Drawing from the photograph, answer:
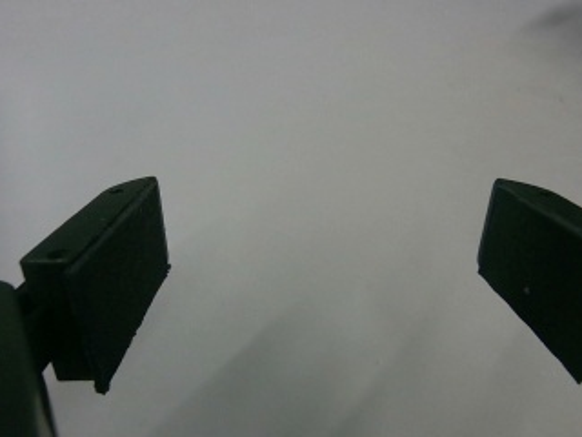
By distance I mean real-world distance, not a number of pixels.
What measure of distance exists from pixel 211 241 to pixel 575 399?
0.131 metres

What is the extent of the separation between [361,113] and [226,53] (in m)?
0.100

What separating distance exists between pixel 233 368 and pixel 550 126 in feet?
0.718

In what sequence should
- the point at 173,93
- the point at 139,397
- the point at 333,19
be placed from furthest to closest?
the point at 333,19, the point at 173,93, the point at 139,397

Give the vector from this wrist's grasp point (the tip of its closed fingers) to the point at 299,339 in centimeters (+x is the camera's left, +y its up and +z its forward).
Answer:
(0.9, -3.3, 1.5)

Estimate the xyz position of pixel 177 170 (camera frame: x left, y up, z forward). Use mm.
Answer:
(51, 22, 178)

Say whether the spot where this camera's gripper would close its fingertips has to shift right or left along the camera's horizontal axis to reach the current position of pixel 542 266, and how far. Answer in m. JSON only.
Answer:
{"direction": "right", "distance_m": 0.039}

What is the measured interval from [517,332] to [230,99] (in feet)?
0.576

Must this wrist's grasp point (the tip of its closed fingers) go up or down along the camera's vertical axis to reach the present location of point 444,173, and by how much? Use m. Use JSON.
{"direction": "up", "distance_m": 0.028}

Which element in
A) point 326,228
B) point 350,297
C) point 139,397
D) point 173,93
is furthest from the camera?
point 173,93

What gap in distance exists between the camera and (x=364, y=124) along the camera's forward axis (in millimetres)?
211

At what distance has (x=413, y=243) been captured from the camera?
0.158 meters

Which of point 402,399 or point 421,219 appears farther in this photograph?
point 421,219

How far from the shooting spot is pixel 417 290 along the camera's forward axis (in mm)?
142

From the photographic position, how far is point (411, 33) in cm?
29.6

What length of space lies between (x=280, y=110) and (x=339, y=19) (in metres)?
0.137

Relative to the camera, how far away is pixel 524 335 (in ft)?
0.436

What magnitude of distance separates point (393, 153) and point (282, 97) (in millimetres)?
72

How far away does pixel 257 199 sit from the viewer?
169 mm

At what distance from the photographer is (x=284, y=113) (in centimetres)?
21.3

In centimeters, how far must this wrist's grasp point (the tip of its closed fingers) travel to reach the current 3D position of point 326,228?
4.8

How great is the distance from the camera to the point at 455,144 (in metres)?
0.205

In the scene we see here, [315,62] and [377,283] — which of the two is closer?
[377,283]

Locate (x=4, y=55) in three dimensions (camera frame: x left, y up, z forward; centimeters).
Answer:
(17.1, 9.7, 23.3)

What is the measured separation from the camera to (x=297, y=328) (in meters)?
0.130

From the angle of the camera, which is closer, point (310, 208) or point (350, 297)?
point (350, 297)

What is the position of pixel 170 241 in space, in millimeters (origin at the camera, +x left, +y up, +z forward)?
(46, -9, 151)
